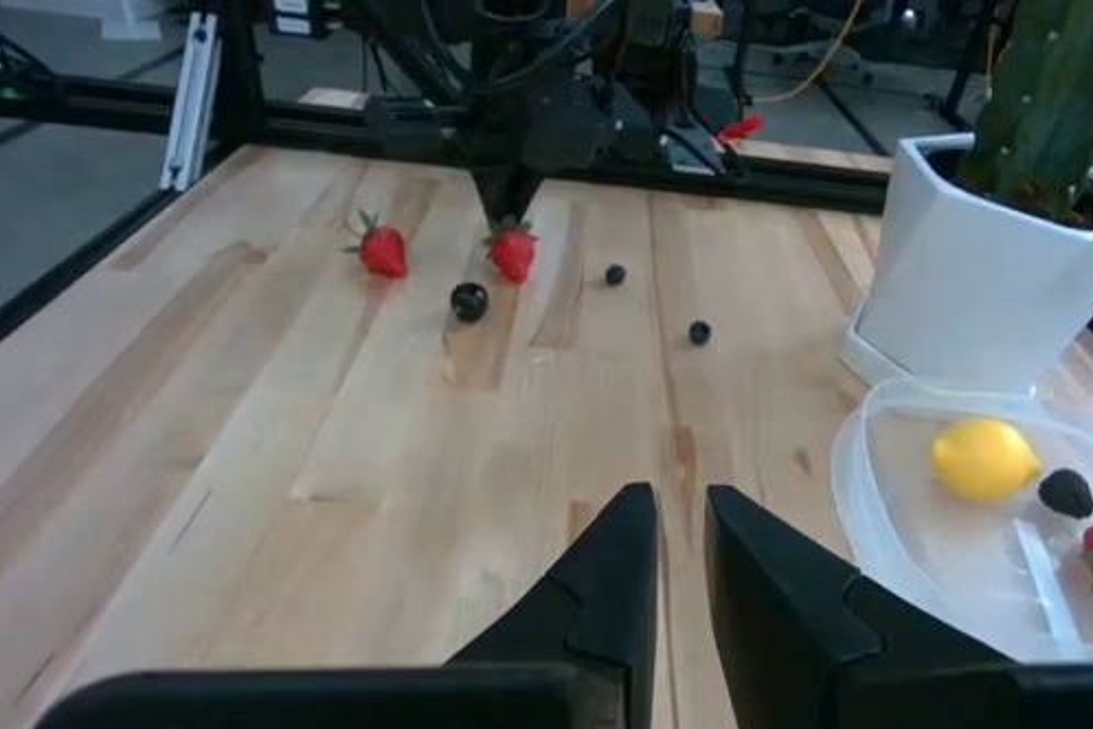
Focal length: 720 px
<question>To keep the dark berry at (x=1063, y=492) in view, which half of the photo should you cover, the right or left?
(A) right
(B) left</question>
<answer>B</answer>
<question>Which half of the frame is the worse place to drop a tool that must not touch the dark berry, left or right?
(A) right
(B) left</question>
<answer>A</answer>
